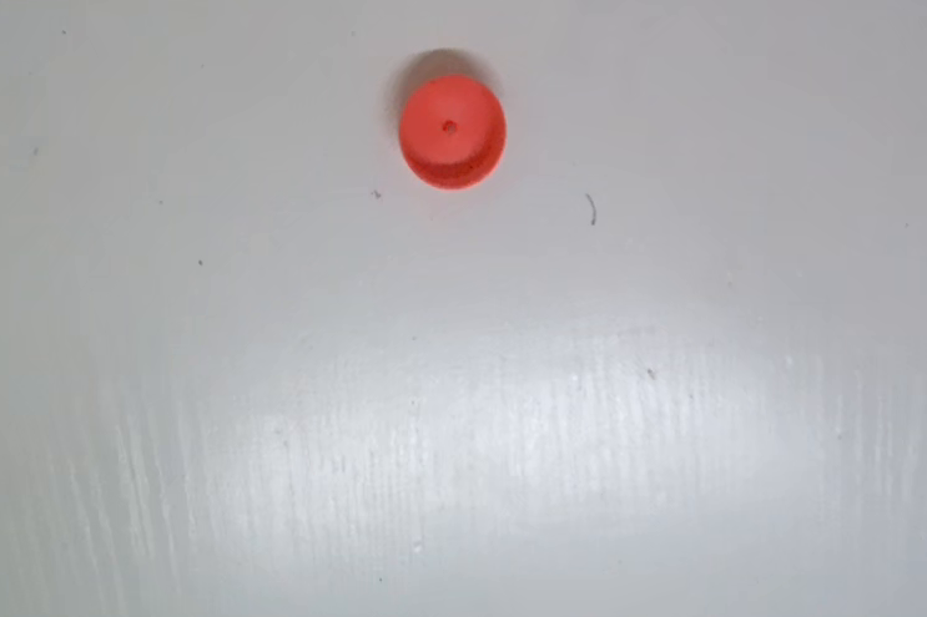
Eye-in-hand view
Can I get the width of the red cap at (452, 125) in millimeters? A rough figure will do. Number only.
26

Say the depth of the red cap at (452, 125). Use millimeters. A rough figure will do. Number only.
207

